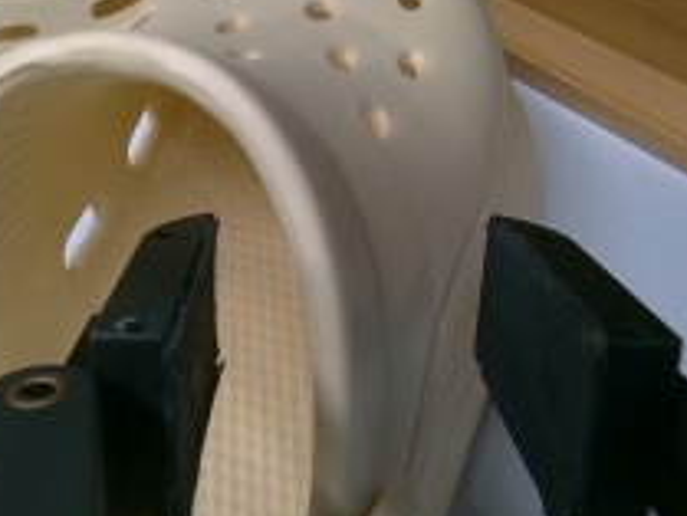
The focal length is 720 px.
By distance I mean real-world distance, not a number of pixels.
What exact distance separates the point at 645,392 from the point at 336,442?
0.032 m

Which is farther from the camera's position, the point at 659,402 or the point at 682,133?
the point at 682,133

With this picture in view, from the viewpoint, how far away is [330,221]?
81 mm

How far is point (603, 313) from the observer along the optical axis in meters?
0.076

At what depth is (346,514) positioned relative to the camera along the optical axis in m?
0.081

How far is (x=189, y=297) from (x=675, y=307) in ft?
0.457

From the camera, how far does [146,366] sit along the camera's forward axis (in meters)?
0.070

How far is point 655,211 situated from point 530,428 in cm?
12.7

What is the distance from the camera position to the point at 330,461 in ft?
0.264

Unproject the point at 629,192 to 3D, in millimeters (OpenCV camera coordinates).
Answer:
(77, -18, 199)

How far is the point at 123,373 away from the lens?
0.070 m

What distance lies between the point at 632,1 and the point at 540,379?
0.191m

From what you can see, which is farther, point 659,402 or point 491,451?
point 491,451

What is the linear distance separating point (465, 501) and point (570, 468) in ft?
0.288

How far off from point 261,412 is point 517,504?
60 millimetres

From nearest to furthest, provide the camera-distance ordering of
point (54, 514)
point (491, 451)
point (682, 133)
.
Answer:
1. point (54, 514)
2. point (491, 451)
3. point (682, 133)

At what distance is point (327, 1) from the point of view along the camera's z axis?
0.150 m

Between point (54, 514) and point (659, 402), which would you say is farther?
point (659, 402)

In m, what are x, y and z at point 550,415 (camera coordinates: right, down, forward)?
(0.023, 0.017, 0.083)

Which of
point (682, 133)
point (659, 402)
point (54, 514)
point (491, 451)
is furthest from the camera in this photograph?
point (682, 133)

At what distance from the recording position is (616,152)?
0.680 feet

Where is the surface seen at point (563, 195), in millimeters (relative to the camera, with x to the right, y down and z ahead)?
(60, -17, 201)

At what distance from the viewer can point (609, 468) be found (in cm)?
7.6
